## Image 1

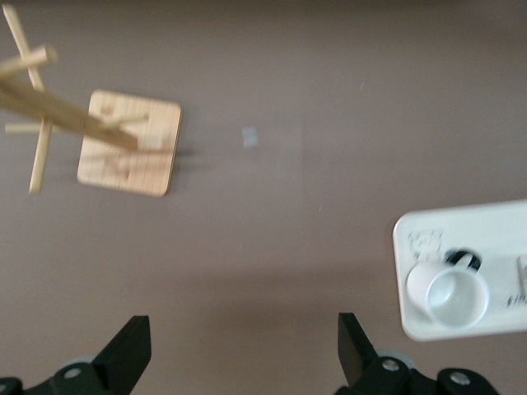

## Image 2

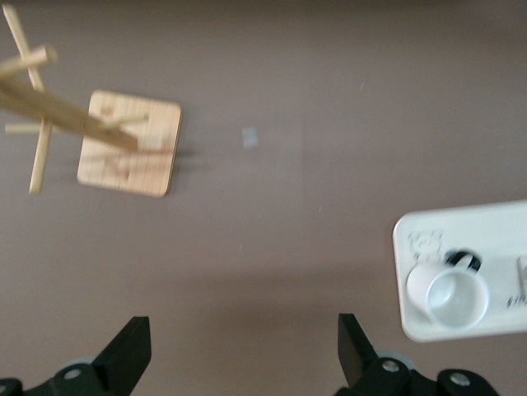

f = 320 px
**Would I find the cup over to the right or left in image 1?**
right

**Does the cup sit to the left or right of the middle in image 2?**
right

